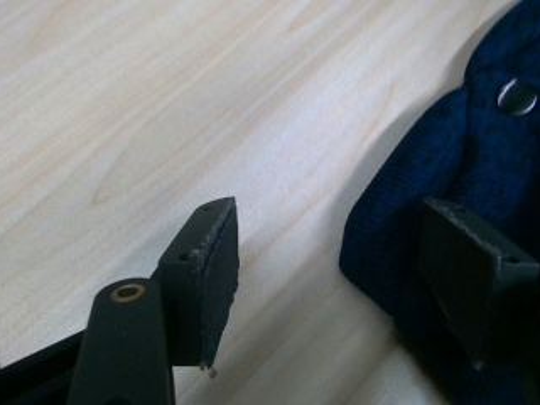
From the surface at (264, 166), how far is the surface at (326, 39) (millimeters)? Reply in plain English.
Close to 62 millimeters.
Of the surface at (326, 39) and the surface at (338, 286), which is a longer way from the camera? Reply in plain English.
The surface at (326, 39), it's more distant.
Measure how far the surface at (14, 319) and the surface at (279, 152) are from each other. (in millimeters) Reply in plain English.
98 millimeters or so.
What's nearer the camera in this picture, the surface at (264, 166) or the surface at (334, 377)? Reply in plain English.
Going with the surface at (334, 377).
